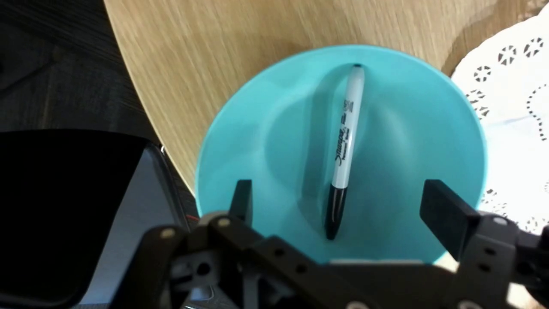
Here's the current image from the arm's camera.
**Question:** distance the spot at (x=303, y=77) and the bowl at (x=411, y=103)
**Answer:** about 0.075 m

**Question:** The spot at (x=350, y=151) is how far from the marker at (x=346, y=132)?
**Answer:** about 0.015 m

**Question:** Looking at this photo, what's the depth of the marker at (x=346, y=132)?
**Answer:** about 0.223 m

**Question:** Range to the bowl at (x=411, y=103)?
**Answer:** about 0.209 m

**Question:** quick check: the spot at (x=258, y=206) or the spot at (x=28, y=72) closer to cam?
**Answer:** the spot at (x=258, y=206)

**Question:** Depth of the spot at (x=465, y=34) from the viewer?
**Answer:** about 0.210 m

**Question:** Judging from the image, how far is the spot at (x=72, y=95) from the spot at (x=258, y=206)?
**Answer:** about 0.992 m

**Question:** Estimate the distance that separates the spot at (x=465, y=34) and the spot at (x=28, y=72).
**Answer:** about 1.150 m

